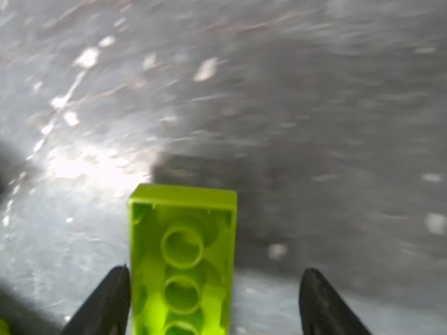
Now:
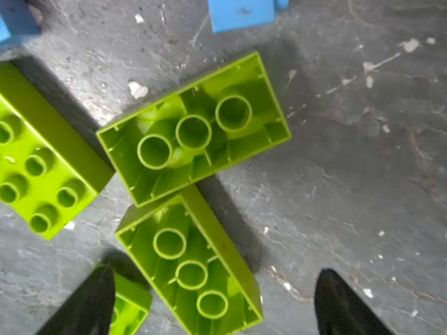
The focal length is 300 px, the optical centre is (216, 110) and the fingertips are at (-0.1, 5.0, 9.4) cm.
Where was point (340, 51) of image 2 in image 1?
[21, 100]
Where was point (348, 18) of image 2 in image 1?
[7, 63]
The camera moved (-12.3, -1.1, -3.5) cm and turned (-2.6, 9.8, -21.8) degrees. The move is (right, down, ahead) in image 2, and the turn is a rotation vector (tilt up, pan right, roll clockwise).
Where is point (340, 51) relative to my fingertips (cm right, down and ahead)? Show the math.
In image 1: (21, 100)
Lens distortion: small
Corrected for the turn = (21, 100) rotated by (2.6, -9.8, 21.8) degrees = (-39, -9)
Parallax in x = -39 - 340 = -379 px
Pixels from centre = -39 - 216 = -255 px
Depth = (focal length * move right - pixels from centre * move ahead) / parallax = (300 * (-12.3) - (-255) * (-3.5)) / (-379) = (-3690 - 892.5) / (-379) = -4582.5 / (-379) = 12.1 cm
Right of the camera = (x - centre x) * depth / focal length = (340 - 216) * 12.1 / 300 = 5.0 cm
Down from the camera = (y - centre y) * depth / focal length = (51 - 110) * 12.1 / 300 = -2.4 cm
From the fingertips = (right, down, depth) - fingertips = (5.0, -2.4, 12.1) - (-0.1, 5.0, 9.4) = (5.1, -7.4, 2.7) cm
Between the fingers? no
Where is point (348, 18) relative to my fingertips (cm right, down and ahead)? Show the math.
In image 1: (7, 63)
Lens distortion: small
Corrected for the turn = (7, 63) rotated by (2.6, -9.8, 21.8) degrees = (-40, -56)
Parallax in x = -40 - 348 = -388 px
Pixels from centre = -40 - 216 = -256 px
Depth = (focal length * move right - pixels from centre * move ahead) / parallax = (300 * (-12.3) - (-256) * (-3.5)) / (-388) = (-3690 - 896) / (-388) = -4586 / (-388) = 11.8 cm
Right of the camera ~ 5.2 cm
Down from the camera ~ -3.4 cm
From the fingertips = (right, down, depth) - fingertips = (5.2, -3.4, 11.8) - (-0.1, 5.0, 9.4) = (5.3, -8.4, 2.4) cm
Between the fingers? no
